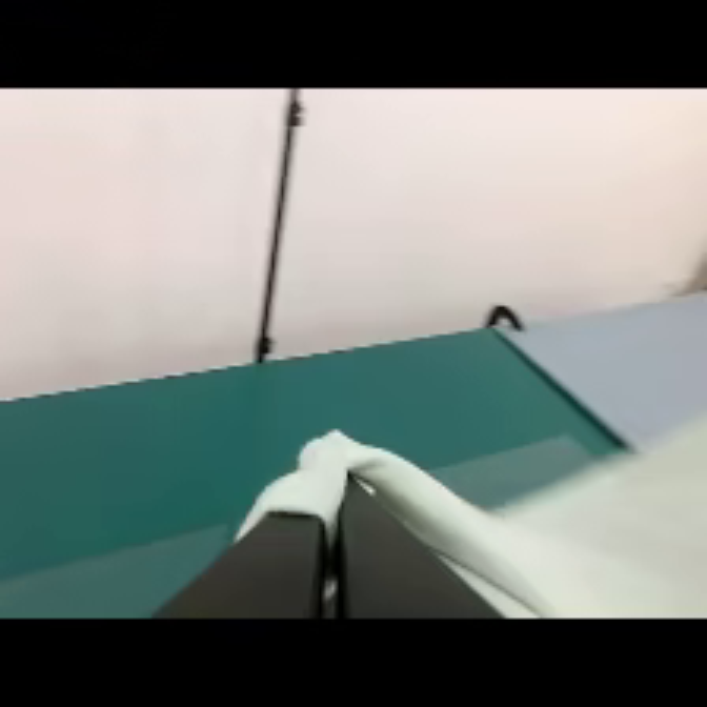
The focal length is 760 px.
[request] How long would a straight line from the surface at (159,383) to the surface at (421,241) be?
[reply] 0.89m
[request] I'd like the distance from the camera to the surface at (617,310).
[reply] 1.76m
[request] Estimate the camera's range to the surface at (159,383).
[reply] 1.20m
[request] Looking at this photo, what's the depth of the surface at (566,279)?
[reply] 2.27m
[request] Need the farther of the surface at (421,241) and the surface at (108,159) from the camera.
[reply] The surface at (421,241)
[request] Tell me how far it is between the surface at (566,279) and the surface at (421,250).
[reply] 0.62m
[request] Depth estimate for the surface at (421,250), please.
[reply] 1.88m
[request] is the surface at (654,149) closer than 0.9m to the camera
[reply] No
